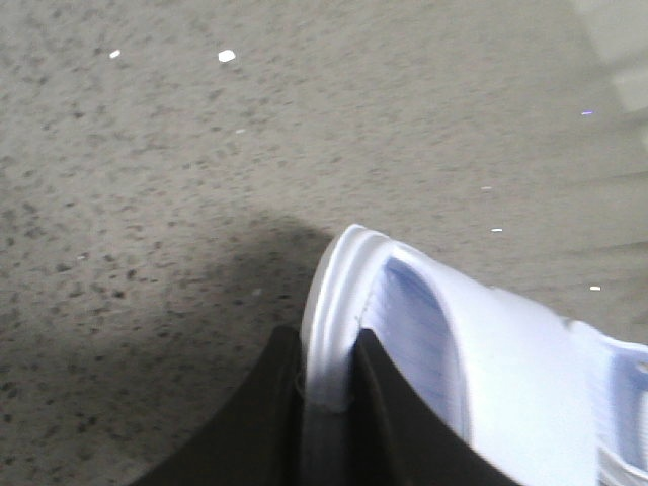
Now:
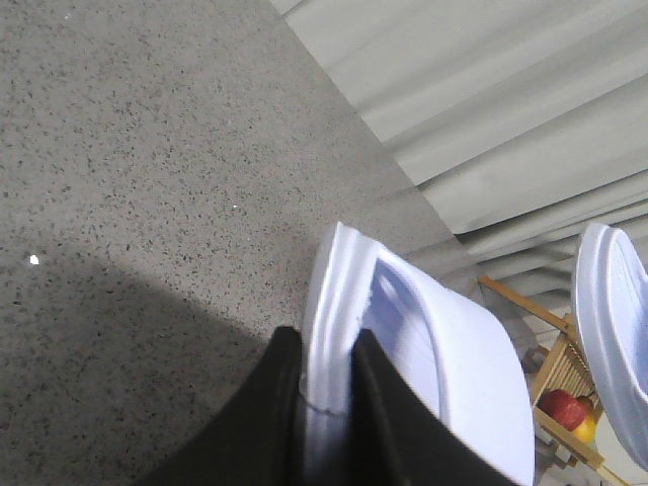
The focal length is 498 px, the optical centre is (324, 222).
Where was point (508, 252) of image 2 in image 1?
out of view
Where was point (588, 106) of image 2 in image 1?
out of view
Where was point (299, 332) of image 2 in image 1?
on the gripper
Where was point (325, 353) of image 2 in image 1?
moved
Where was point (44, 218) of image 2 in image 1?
[313, 195]
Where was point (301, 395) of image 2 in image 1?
moved
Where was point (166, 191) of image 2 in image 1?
[424, 168]
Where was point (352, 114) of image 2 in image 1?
[601, 78]
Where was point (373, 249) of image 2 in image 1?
moved
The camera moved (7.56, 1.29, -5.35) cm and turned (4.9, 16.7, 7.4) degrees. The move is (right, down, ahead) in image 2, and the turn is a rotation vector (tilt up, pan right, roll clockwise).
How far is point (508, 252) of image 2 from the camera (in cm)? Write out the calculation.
Match in image 1: out of view, so can't triangulate
Depth ≈ 109.9 cm
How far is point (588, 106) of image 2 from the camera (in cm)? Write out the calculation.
Match in image 1: out of view, so can't triangulate
Depth ≈ 77.9 cm
